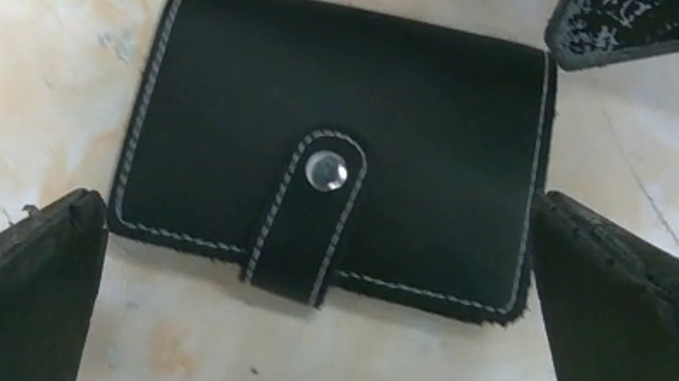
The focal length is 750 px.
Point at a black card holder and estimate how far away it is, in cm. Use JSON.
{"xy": [340, 137], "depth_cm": 18.2}
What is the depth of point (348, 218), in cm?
17.7
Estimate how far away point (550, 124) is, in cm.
18.7
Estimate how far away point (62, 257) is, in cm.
12.4
